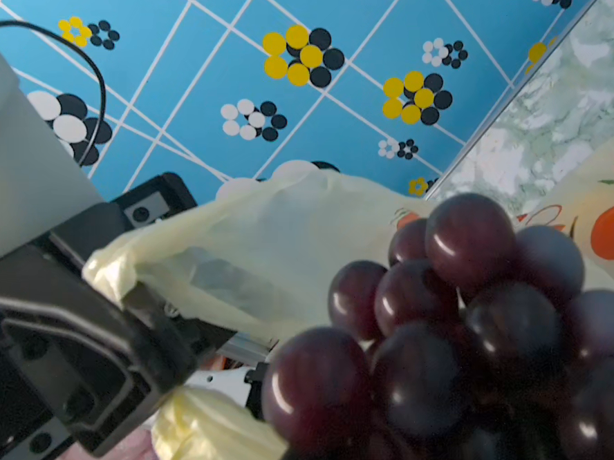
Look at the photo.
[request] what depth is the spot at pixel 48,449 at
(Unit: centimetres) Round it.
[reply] I'd say 20 centimetres.
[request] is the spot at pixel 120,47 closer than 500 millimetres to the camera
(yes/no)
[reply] no
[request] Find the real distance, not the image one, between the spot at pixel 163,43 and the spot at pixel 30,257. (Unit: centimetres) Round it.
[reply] It comes to 49 centimetres.
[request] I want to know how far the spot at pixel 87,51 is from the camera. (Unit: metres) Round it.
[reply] Around 0.60 metres.
